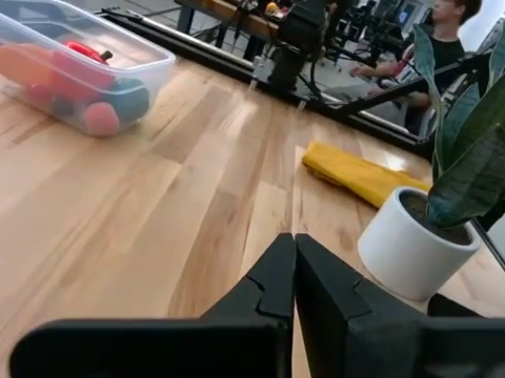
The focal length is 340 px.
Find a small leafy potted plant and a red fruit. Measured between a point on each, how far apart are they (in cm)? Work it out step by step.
Small leafy potted plant: at (419, 239), depth: about 30.8 cm
Red fruit: at (101, 119), depth: about 33.4 cm
Difference in the image plane: about 32.3 cm
Depth difference = 33.4 - 30.8 = 2.6 cm
Distance = sqrt(difference in the image plane^2 + depth difference^2) = sqrt(32.3^2 + 2.6^2) = 32.4 cm
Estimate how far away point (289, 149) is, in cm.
51.1
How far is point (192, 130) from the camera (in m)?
0.441
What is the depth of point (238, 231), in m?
0.318
